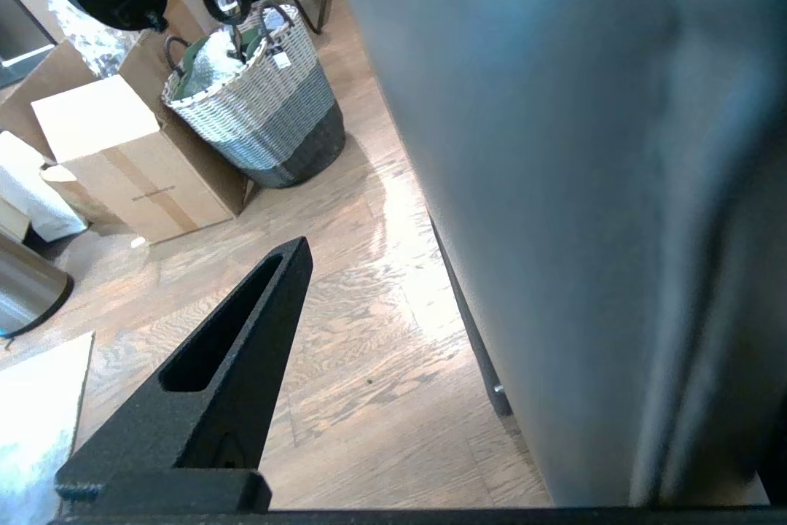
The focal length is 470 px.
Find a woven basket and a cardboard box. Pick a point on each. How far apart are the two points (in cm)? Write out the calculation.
Woven basket: at (265, 115), depth ≈ 121.8 cm
Cardboard box: at (100, 126), depth ≈ 114.5 cm
Offset in the image plane ≈ 38.2 cm
Depth offset = 121.8 - 114.5 = 7.3 cm
Distance = √(offset in the image plane² + depth offset²) = √(38.2² + 7.3²) = 38.9 cm
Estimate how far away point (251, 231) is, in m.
1.330
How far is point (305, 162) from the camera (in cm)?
137.3
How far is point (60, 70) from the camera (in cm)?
127.0
